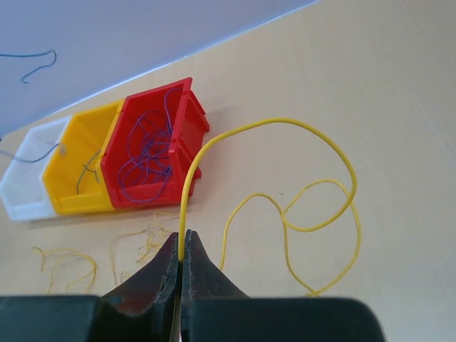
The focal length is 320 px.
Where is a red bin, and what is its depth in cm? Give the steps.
Location: (133, 188)
Opposite edges: (129, 208), (181, 80)
Apparent span = √((181 - 129)² + (208 - 80)²) = 138 px
Actual span ≈ 19.7 cm
Depth = focal length · actual span / apparent span = 320 · 19.7 / 138 = 45.7 cm
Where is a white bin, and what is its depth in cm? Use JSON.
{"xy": [20, 188], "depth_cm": 58.3}
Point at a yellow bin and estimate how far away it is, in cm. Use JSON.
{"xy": [73, 179], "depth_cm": 54.1}
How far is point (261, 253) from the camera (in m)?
0.354
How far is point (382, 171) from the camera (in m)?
0.342
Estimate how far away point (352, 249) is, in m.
0.313
